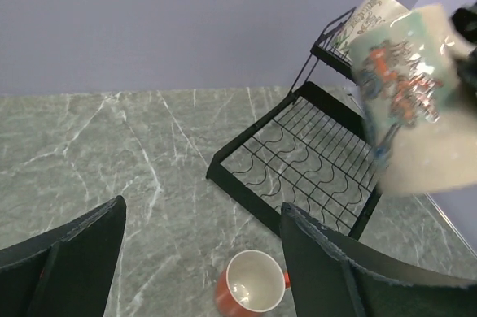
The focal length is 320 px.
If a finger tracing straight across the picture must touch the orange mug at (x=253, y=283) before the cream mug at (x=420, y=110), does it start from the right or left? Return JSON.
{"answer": "left"}

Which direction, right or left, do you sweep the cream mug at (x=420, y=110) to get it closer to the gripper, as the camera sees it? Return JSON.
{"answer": "left"}

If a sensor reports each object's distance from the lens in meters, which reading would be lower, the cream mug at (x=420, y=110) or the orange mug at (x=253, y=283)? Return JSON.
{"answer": "the cream mug"}

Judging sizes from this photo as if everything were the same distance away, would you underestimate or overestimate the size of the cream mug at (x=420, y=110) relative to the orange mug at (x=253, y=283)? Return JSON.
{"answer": "overestimate"}

